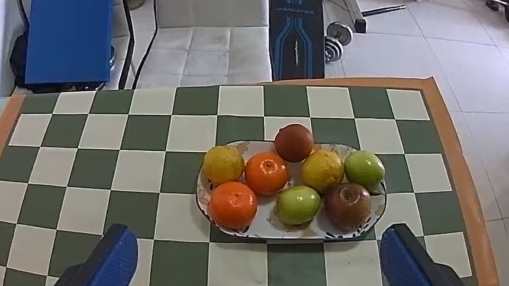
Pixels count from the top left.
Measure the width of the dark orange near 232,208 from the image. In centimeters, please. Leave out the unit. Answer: 6.0
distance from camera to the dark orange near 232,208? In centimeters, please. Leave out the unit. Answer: 45.0
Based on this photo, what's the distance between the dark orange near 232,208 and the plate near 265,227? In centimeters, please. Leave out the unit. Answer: 6.3
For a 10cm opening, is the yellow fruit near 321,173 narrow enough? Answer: yes
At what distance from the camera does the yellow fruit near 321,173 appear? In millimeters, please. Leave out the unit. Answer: 481
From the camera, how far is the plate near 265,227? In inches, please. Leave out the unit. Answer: 19.0
